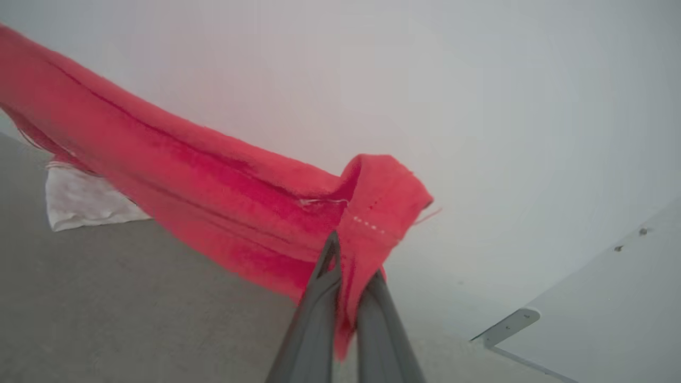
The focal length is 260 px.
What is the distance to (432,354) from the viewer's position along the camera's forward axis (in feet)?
0.885

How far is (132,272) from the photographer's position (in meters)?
0.239

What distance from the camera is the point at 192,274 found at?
0.256 meters

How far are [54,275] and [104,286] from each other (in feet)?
0.143

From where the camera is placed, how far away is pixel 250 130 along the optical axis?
0.389 meters

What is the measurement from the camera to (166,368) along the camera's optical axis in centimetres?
18.8

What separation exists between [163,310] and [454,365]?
283 millimetres

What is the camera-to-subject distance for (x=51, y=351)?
17.3 cm

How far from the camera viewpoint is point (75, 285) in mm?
213

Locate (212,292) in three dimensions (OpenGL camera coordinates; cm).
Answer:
(-12.0, -9.6, -24.7)

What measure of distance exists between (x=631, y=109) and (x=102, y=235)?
1.874ft

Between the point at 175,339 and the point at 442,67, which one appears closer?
the point at 175,339

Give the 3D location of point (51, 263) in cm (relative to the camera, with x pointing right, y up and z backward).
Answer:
(-25.7, -6.4, -22.1)

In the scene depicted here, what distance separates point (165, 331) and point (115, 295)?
0.057 m

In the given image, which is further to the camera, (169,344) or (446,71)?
(446,71)

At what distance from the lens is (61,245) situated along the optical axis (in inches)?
9.36

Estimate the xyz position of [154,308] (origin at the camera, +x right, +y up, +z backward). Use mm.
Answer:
(-158, -100, -219)

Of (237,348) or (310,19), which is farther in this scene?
(310,19)

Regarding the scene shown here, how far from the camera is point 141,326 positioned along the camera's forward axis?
0.205 m

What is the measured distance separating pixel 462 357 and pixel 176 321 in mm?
284

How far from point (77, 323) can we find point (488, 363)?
38.7 cm
